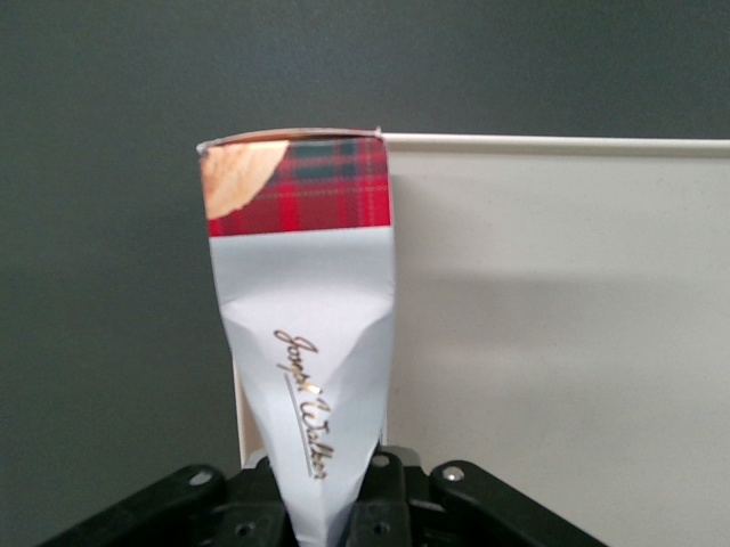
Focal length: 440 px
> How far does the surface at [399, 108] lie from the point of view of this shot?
181mm
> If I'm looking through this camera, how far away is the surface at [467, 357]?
209mm
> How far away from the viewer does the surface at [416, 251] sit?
197mm
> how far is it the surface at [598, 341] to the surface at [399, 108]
138mm
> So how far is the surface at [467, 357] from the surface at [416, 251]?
57mm
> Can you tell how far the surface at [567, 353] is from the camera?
207mm
